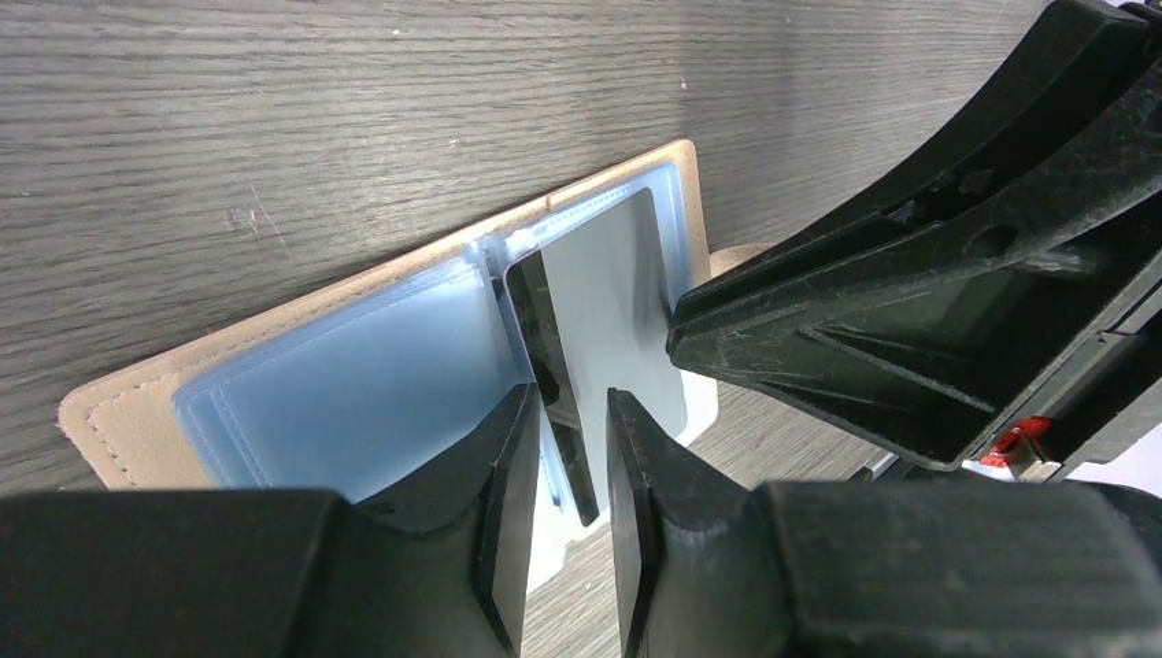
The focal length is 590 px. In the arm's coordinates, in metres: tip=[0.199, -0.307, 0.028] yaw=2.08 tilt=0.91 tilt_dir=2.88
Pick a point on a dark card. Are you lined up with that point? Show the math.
Dark card: pixel (610, 288)
Where the gripper would land, going straight down: (546, 394)
Offset right in the picture: about 0.023 m
Offset up in the picture: about 0.025 m
Picture right, in the arm's axes = (cos(yaw), sin(yaw)) = (cos(2.08), sin(2.08)) = (-0.487, 0.873)
Picture up, in the arm's axes = (-sin(yaw), cos(yaw)) = (-0.873, -0.487)
Move = offset right * picture right + offset up * picture up = 0.023 * (-0.487, 0.873) + 0.025 * (-0.873, -0.487) = (-0.033, 0.008) m
Target = tip + move = (0.199, -0.307) + (-0.033, 0.008) = (0.166, -0.299) m
Length of the move = sqrt((-0.033)^2 + 0.008^2) = 0.034 m
Lined up (within 0.02 m)? 0.034 >= 0.02, so no
